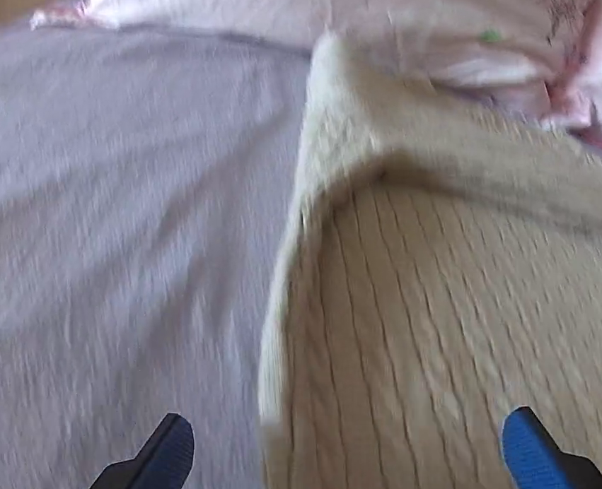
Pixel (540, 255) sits 9.1 inches from the camera.
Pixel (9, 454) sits 4.0 inches from the camera.
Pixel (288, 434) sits 4.9 inches from the camera.
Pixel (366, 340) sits 6.3 inches from the camera.
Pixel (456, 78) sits 15.6 inches from the camera.
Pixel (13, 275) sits 5.8 inches from the camera.
